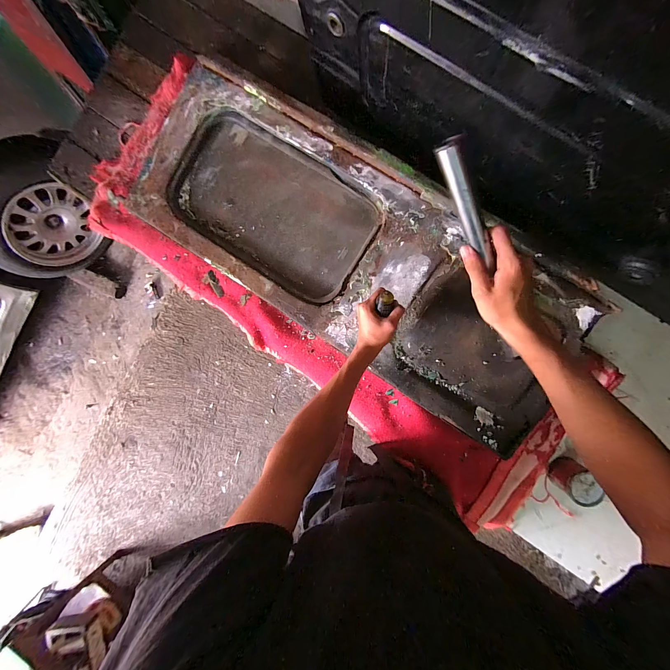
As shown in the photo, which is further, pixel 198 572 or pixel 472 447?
pixel 472 447

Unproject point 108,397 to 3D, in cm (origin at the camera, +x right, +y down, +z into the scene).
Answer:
(-126.7, 34.9, 157.8)

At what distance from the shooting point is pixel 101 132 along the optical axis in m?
0.710

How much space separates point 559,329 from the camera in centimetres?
54.9

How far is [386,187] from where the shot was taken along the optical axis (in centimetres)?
57.3

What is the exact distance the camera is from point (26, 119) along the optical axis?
1.008 meters

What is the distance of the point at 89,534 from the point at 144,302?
1.221 m

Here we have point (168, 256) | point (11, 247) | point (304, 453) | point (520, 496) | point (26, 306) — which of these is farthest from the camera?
point (26, 306)

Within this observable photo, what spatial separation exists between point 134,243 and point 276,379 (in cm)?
82.7

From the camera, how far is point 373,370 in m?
0.593

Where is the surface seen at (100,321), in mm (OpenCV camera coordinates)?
(-1283, -76, 1545)

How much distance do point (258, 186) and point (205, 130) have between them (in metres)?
0.161

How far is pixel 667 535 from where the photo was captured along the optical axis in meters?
0.254

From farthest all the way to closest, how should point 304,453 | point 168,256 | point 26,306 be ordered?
point 26,306, point 168,256, point 304,453

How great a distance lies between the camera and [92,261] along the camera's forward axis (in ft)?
4.816

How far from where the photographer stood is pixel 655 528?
0.261 meters

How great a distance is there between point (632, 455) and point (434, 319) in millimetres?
345

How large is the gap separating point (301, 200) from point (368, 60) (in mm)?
255

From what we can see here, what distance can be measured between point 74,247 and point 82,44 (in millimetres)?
993

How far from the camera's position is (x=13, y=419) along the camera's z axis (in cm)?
166.8

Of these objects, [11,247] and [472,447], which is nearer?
[472,447]

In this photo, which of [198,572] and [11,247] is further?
[11,247]

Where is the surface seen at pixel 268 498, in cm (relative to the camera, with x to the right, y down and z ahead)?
(-7.4, 17.9, 31.0)
